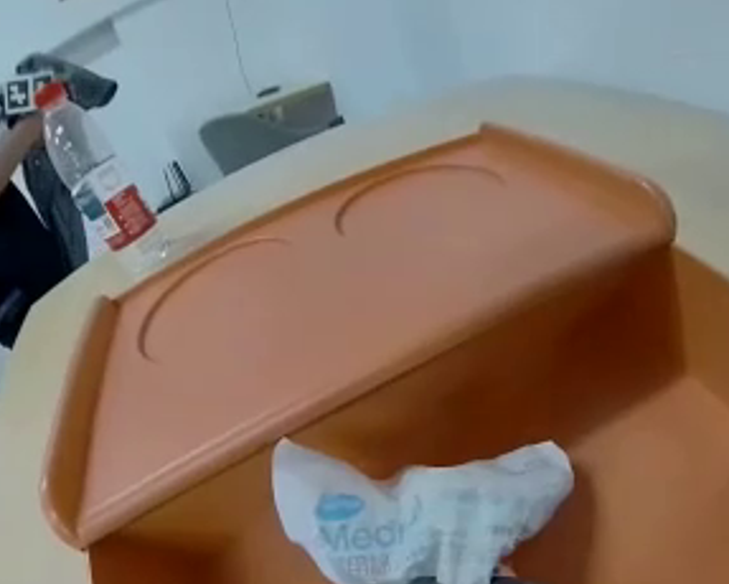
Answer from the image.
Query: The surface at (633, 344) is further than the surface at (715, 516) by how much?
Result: 7.0cm
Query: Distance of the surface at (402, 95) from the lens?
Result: 130.6cm
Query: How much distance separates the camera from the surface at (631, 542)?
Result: 9.3cm
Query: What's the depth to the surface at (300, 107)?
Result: 194.5cm
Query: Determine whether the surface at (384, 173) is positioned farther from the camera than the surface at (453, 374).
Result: Yes
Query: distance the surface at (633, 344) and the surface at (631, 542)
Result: 9.7cm
